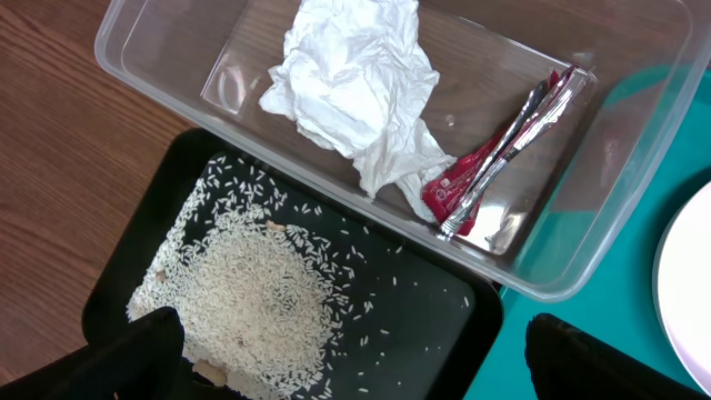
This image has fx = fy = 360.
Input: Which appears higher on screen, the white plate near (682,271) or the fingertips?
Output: the white plate near (682,271)
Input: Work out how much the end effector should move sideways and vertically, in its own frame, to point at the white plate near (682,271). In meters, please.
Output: 0.224 m right, 0.079 m down
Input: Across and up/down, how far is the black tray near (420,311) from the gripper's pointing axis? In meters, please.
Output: 0.050 m right, 0.128 m down
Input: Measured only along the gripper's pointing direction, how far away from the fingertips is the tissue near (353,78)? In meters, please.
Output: 0.211 m
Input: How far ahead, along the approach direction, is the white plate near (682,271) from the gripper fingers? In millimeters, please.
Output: 129 mm
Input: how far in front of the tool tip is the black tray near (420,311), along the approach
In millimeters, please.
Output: 143 mm
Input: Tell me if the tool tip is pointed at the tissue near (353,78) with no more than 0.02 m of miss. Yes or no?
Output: no
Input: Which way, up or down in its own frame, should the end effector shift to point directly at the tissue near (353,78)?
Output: up
